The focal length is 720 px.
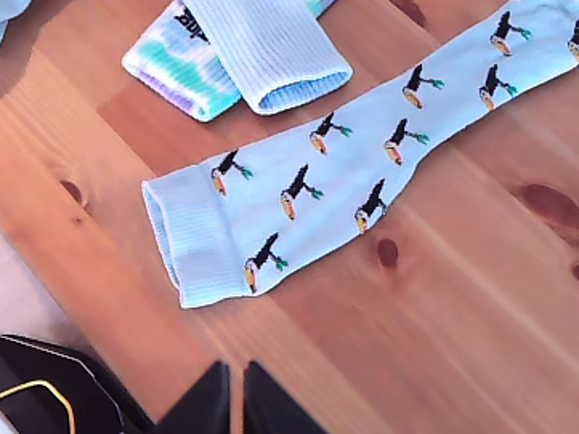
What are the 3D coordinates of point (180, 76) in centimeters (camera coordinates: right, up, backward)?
(-6.3, 8.2, -41.8)

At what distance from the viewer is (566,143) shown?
42.8 cm

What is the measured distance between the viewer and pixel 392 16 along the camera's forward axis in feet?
1.51

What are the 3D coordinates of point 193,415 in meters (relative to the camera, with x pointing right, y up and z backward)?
(-0.014, -0.029, -0.105)

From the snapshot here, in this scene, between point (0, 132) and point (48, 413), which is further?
point (48, 413)

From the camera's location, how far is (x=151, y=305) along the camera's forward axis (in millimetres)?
377

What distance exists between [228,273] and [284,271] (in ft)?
0.10

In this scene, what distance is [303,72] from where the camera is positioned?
41.5 cm

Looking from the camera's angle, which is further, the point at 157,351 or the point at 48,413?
the point at 48,413

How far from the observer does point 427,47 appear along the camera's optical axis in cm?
45.1

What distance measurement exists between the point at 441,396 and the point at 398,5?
0.24 m

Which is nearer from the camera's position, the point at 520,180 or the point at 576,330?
the point at 576,330

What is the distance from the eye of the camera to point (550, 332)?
383mm

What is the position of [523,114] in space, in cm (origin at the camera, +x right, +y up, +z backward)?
(13.4, 5.9, -43.5)

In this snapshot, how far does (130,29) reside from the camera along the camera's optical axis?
0.45 metres

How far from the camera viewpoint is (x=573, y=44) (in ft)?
1.43

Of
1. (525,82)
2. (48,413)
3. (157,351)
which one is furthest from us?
(48,413)

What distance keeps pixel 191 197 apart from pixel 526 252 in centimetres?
18.1

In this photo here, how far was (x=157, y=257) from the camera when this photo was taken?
387 mm

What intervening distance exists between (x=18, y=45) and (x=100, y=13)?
55 millimetres

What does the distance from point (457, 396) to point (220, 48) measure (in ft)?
0.76

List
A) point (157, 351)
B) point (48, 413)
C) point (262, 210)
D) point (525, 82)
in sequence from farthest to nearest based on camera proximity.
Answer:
1. point (48, 413)
2. point (525, 82)
3. point (262, 210)
4. point (157, 351)

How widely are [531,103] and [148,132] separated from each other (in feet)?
0.73
